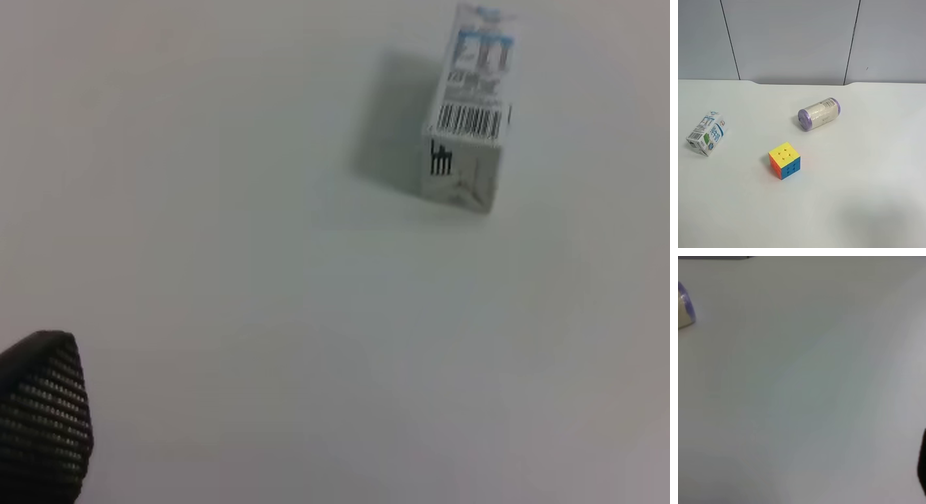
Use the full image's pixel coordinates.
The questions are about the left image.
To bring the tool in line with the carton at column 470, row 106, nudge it right.
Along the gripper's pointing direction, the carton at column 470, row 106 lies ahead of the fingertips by 29 cm.
